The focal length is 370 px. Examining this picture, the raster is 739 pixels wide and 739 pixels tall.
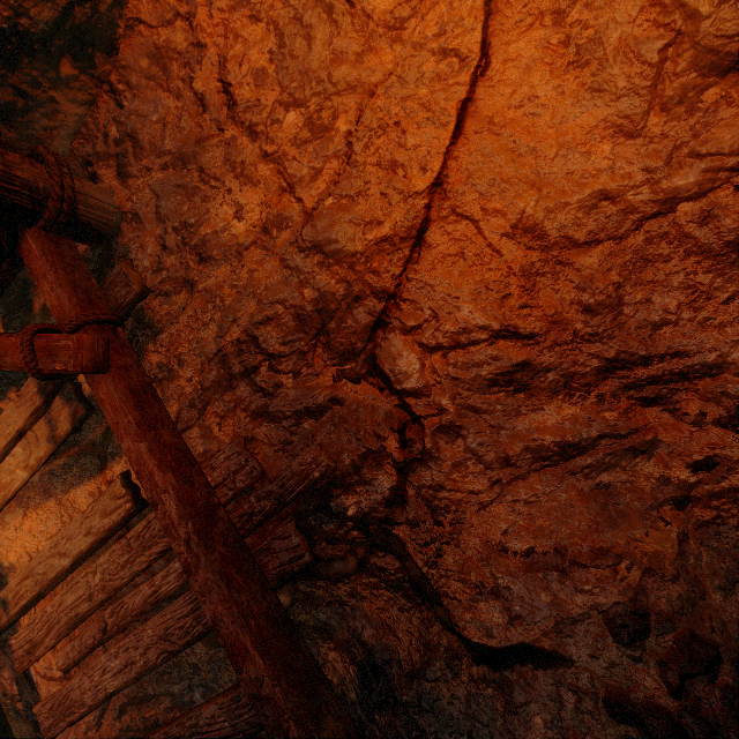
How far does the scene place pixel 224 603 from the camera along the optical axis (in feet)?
5.32

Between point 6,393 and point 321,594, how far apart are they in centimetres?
329

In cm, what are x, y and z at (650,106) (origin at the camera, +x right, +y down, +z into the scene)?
(117, -110, 154)

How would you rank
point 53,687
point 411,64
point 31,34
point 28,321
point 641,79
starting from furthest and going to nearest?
point 28,321
point 53,687
point 31,34
point 411,64
point 641,79

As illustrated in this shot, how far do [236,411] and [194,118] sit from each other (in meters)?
1.91

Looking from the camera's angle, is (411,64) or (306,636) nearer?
(411,64)

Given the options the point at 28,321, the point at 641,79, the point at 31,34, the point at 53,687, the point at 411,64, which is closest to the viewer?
the point at 641,79

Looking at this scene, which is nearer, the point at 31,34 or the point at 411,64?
the point at 411,64

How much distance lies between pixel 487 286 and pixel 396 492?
1.10m

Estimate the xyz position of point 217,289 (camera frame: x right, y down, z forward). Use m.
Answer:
(-0.93, -0.49, 2.26)

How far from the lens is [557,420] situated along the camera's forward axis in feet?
5.68

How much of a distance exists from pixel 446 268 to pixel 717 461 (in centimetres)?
143

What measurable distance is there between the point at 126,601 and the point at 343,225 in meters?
2.55

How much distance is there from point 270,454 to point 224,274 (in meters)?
1.12

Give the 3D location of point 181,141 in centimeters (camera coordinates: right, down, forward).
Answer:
(-122, -149, 241)

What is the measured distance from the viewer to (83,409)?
232 cm

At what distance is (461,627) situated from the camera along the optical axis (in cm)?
173

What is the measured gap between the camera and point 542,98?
5.44 feet

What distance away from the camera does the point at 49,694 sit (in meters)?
2.55

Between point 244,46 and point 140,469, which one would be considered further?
point 244,46

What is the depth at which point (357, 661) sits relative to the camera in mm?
2082

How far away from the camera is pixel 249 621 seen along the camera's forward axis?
1.60 metres

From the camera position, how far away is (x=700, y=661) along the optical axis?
1.37 m
